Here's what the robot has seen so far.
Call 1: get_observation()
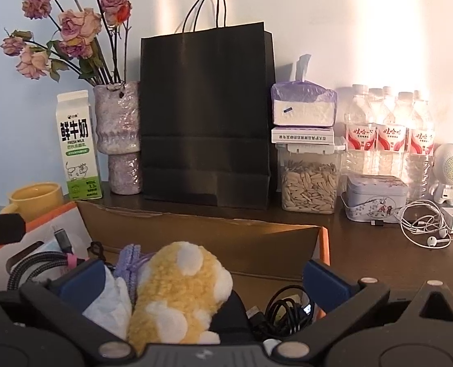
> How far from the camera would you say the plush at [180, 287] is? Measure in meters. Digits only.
0.190
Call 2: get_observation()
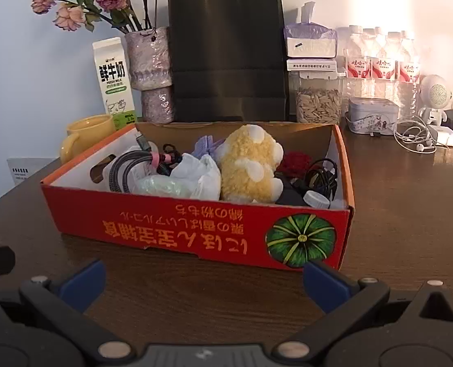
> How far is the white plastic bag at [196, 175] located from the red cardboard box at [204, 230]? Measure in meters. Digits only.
0.075
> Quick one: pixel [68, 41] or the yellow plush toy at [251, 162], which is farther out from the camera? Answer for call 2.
pixel [68, 41]
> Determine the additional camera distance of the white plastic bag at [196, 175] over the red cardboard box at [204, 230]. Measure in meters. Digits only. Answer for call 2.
0.054
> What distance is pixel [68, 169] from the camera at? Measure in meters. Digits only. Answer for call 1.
0.581
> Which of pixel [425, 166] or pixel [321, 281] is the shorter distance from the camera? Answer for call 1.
pixel [321, 281]
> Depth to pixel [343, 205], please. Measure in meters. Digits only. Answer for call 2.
0.244
